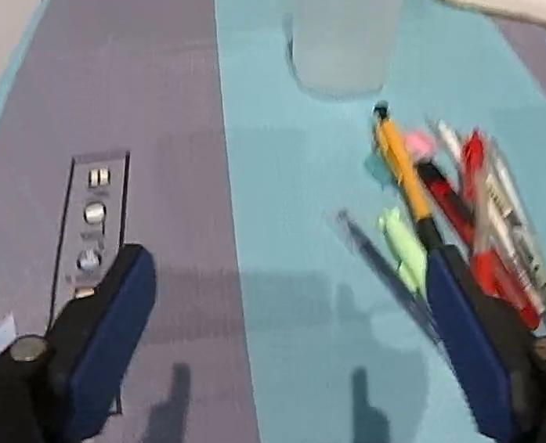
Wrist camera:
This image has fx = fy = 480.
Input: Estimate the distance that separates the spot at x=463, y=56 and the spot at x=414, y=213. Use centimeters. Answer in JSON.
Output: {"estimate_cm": 17.6}
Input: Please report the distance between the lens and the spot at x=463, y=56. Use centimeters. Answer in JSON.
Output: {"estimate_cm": 35.4}
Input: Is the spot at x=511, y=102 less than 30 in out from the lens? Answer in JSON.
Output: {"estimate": true}
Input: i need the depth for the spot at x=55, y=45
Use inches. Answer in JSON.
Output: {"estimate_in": 14.0}
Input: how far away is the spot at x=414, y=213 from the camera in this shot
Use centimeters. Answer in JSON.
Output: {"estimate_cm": 26.1}
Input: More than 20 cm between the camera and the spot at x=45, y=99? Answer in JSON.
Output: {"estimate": true}
